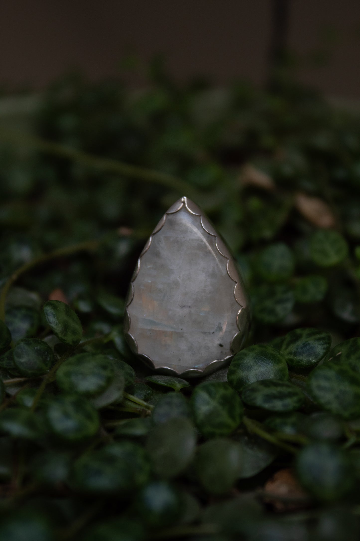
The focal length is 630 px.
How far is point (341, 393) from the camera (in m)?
0.10
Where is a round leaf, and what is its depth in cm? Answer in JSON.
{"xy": [111, 469], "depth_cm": 8.8}
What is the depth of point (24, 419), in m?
0.09
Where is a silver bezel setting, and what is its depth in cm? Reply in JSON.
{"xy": [237, 296], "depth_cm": 11.3}
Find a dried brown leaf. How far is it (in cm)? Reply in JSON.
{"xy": [285, 491], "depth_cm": 9.9}
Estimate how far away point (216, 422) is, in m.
0.10
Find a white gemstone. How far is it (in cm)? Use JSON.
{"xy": [185, 296], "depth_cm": 11.1}
